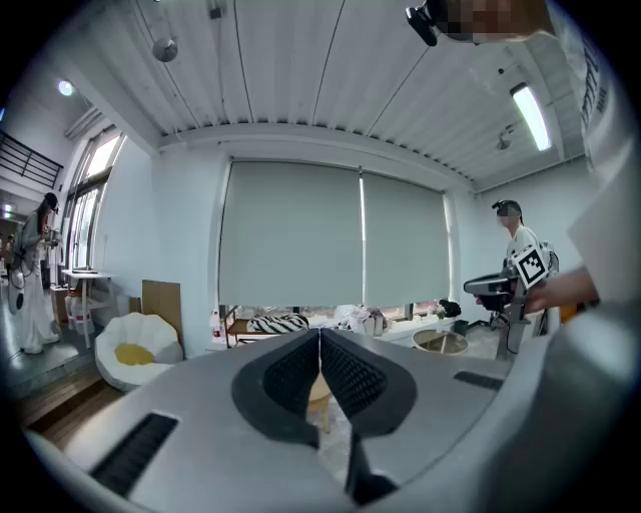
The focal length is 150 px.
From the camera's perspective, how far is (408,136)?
1.519m

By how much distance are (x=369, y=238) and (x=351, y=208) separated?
0.444m

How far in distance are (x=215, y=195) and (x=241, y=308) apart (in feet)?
4.492

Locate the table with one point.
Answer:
(318,392)

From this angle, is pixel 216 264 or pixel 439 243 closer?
pixel 216 264

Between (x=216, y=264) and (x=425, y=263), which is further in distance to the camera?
(x=425, y=263)

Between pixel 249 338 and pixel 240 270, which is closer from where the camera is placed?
pixel 249 338

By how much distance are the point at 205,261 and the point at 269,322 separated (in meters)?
0.904

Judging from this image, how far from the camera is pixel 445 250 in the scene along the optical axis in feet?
7.055

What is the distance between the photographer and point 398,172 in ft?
6.287

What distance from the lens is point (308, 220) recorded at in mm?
1728

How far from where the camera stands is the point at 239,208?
159.4 cm

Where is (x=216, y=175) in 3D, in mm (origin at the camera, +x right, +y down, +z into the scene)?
(-1143, -898, 1362)

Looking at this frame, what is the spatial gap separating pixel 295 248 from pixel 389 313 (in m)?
1.644

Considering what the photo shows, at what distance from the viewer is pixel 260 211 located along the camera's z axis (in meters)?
1.634

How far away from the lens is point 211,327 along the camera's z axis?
1329 millimetres

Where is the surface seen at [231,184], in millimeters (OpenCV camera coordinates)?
(-1073, -877, 1581)

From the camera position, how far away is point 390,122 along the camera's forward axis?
1.357 meters
